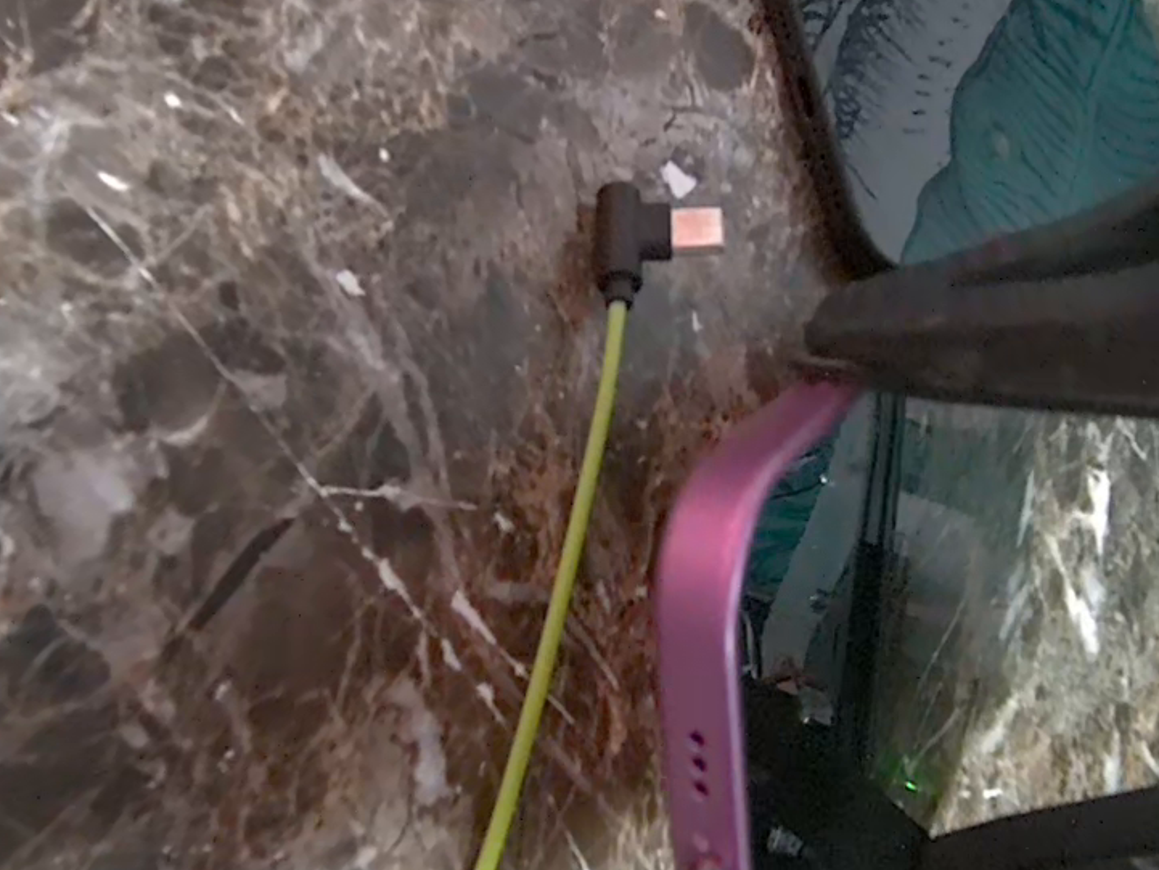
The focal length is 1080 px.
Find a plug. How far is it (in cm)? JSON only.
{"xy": [647, 230], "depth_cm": 17.1}
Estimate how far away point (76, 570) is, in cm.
12.0
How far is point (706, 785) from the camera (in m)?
0.092
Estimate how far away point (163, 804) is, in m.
0.121
